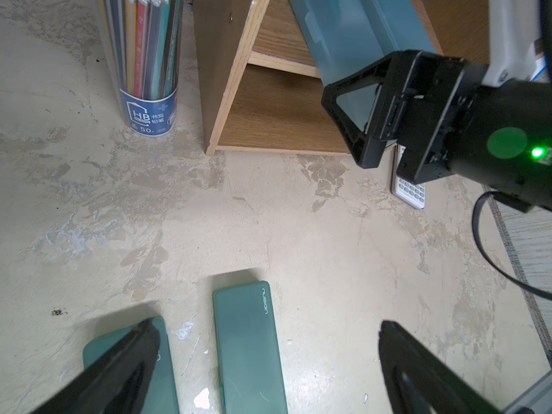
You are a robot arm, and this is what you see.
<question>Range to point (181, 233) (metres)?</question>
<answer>0.287 metres</answer>
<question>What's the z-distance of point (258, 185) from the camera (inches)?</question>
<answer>13.7 inches</answer>
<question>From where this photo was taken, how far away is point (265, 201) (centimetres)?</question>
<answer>34.4 centimetres</answer>
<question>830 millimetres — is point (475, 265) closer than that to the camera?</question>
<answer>yes</answer>
